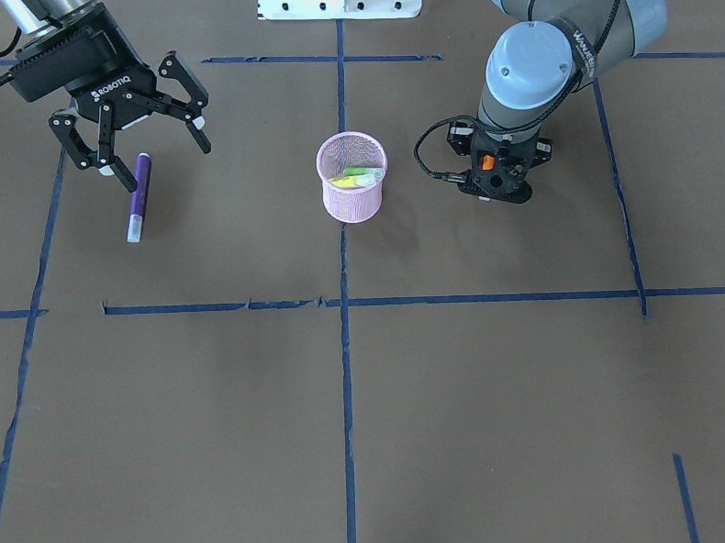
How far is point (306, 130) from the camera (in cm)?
93.5
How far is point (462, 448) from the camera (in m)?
0.77
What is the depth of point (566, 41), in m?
0.60
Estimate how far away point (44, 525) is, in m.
0.72
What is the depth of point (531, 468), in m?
0.76
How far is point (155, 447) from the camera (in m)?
0.75
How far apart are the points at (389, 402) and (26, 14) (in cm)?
56.3
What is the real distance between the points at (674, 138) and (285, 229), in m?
0.60
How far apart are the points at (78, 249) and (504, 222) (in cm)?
58.1
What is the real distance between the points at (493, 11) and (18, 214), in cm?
78.3
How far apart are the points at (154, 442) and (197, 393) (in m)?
0.07
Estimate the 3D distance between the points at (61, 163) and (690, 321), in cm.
89.1
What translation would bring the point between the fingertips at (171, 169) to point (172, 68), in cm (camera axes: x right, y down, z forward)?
2.1, -9.4, -5.5
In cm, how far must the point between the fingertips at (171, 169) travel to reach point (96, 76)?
12.5
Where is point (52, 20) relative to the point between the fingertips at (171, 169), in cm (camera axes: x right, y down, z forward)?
-5.9, -11.7, -12.7
